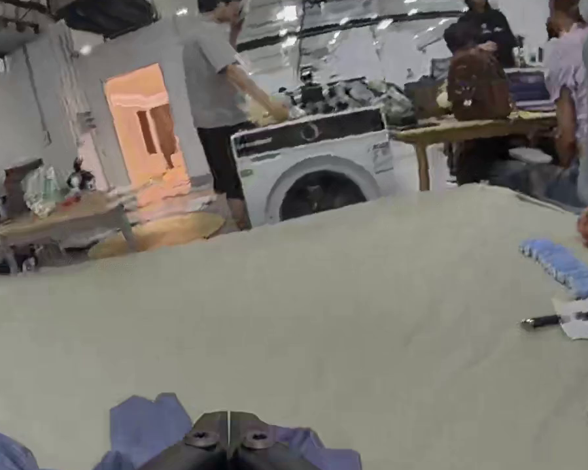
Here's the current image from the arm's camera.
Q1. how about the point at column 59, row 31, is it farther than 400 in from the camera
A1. no

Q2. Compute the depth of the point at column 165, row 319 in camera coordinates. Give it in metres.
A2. The camera is 0.621 m from the point at column 165, row 319.

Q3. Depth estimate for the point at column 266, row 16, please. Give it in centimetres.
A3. Maybe 711.4 cm.

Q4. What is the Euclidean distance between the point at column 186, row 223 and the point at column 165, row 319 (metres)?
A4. Straight line: 1.508 m.

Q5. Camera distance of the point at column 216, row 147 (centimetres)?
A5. Maybe 207.8 cm.

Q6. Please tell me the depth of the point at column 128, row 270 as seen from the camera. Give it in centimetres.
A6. 95.7 cm.

